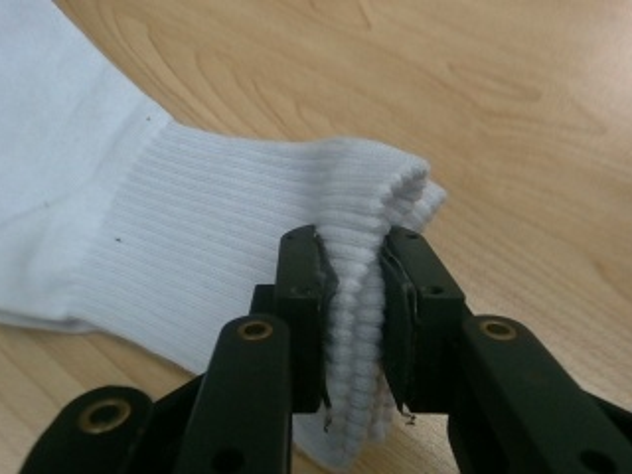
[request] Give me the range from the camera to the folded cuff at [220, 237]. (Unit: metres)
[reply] About 0.124 metres from the camera.
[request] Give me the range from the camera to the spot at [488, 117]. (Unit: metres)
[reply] About 0.161 metres from the camera.
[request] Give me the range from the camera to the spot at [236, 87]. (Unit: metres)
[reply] About 0.175 metres from the camera.
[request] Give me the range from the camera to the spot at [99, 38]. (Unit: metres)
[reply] About 0.192 metres from the camera.
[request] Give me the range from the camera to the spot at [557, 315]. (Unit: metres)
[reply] About 0.132 metres from the camera.
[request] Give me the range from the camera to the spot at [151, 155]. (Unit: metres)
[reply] About 0.154 metres from the camera.
